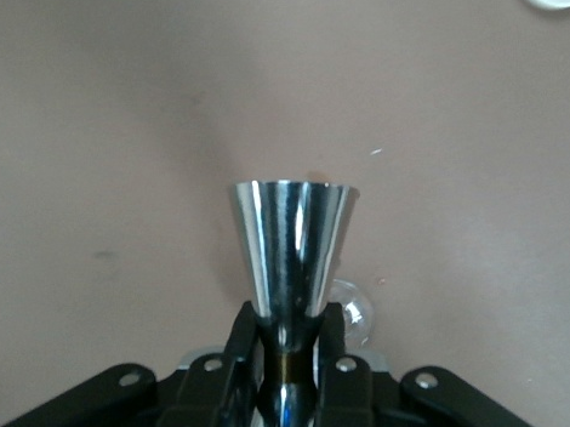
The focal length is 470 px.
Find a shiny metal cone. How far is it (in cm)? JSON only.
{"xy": [290, 223], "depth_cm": 13.6}
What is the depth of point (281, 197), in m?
0.14
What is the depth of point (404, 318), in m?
0.39
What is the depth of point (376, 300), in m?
0.39
